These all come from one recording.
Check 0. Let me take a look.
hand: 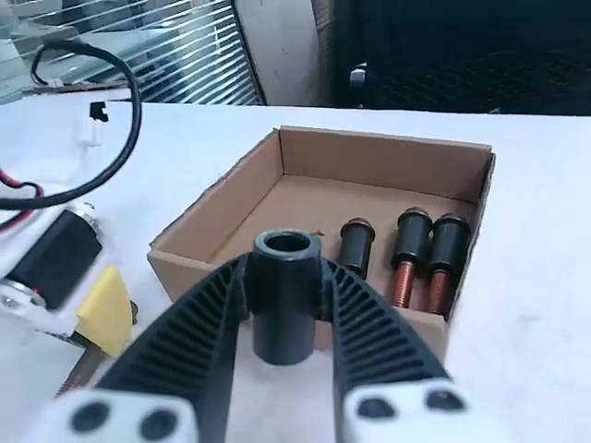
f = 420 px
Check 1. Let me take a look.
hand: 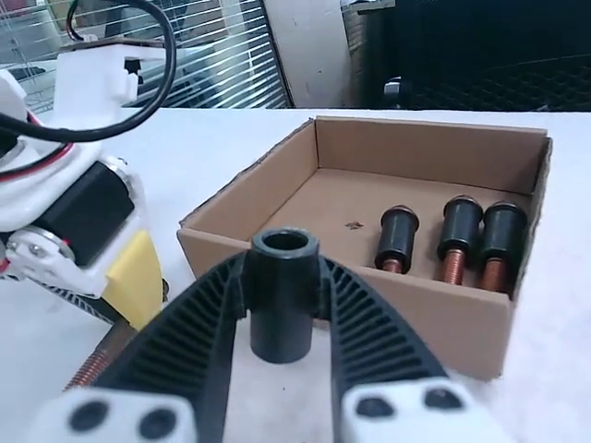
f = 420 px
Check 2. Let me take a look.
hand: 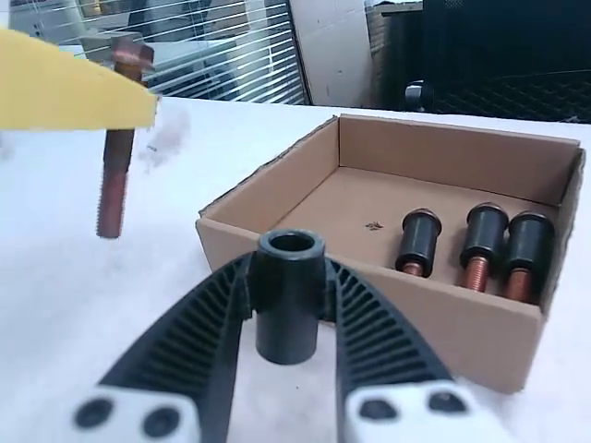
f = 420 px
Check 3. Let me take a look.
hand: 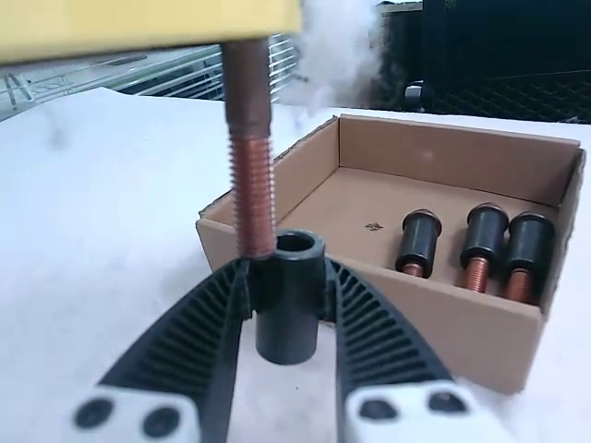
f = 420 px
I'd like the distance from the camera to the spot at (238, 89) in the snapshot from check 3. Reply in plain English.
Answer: Depth: 8.7 cm.
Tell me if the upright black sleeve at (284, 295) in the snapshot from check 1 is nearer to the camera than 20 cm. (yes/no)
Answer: Yes.
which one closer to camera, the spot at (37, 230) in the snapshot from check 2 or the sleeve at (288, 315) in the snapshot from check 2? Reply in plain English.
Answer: That would be the sleeve at (288, 315) in the snapshot from check 2.
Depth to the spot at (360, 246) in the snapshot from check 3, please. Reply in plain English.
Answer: That's 24.3 cm.
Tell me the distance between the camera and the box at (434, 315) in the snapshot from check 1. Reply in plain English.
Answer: About 15.5 cm.
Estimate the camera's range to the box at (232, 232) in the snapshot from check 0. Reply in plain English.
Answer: The depth is 27.4 cm.
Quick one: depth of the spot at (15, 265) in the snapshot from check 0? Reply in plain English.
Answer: It's roughly 13.2 cm from the lens.
